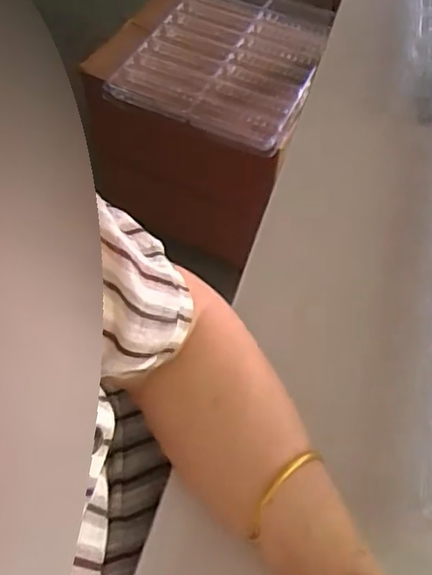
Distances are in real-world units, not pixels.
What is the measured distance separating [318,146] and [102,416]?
16.99 inches

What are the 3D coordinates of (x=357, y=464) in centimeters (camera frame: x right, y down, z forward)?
(11.5, 13.5, 46.6)

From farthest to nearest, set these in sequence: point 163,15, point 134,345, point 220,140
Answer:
point 163,15 > point 220,140 > point 134,345

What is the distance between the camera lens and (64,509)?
0.306m

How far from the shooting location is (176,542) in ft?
1.436

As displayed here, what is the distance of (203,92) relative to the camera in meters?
0.991

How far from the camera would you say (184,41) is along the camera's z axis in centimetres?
103.9

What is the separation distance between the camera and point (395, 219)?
53.5cm

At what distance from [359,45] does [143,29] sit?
0.581 m

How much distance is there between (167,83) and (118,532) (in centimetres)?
77.9

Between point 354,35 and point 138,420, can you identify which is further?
point 354,35

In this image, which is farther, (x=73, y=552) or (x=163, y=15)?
(x=163, y=15)

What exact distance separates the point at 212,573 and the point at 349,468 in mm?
125

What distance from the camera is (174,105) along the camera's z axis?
975mm

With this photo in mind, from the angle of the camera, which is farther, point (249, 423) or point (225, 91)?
point (225, 91)

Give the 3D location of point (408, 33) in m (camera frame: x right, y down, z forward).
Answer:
(0.227, -0.299, 0.584)

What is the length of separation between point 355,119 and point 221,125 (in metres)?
0.377

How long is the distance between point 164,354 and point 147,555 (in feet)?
0.468

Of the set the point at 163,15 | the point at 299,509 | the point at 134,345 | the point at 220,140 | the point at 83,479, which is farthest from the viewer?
the point at 163,15

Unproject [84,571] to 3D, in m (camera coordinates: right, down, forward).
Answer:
(-0.062, 0.133, 0.313)

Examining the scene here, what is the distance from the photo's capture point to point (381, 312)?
20.14 inches

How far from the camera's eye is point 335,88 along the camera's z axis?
656 mm

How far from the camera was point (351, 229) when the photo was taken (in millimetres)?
551
